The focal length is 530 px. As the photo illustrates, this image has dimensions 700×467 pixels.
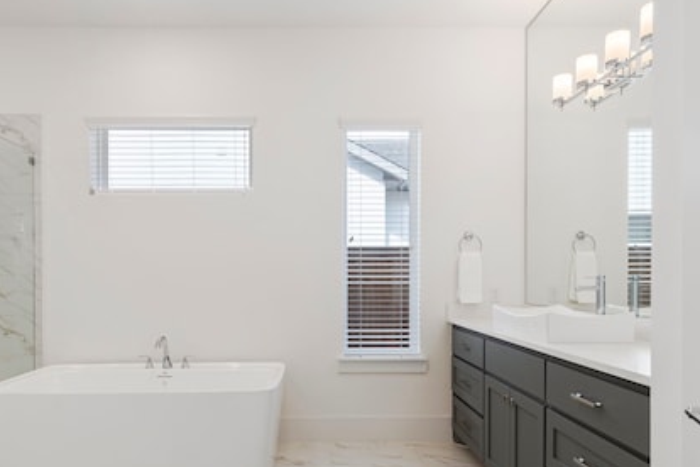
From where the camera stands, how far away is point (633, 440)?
1.48 meters

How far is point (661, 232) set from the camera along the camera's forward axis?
1.42 meters

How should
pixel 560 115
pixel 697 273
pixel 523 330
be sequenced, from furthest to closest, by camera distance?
pixel 560 115 → pixel 523 330 → pixel 697 273

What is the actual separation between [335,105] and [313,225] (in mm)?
798

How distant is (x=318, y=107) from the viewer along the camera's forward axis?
3.55 m

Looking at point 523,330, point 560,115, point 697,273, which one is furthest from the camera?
point 560,115

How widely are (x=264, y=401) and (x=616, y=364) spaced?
161 cm

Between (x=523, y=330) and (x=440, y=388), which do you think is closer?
(x=523, y=330)

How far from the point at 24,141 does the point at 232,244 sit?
1.50 meters

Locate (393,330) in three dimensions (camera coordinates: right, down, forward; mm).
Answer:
(282, 659, 3519)

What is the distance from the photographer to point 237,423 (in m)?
2.53

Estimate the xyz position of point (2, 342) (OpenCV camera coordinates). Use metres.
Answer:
(-2.21, 0.69, 3.19)

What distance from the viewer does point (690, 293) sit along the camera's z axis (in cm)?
129

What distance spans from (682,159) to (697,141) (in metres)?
0.08

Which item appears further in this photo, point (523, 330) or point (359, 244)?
point (359, 244)

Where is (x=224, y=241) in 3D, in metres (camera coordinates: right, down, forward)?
(-0.84, 0.06, 3.46)

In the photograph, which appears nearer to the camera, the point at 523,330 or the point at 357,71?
the point at 523,330

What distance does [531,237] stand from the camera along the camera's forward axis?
3486mm

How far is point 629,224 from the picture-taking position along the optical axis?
7.92ft

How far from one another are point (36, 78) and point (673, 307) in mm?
3716

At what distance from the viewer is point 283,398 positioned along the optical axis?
334 centimetres

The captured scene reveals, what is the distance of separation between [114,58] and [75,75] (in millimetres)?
275

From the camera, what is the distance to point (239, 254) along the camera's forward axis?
3.45 metres
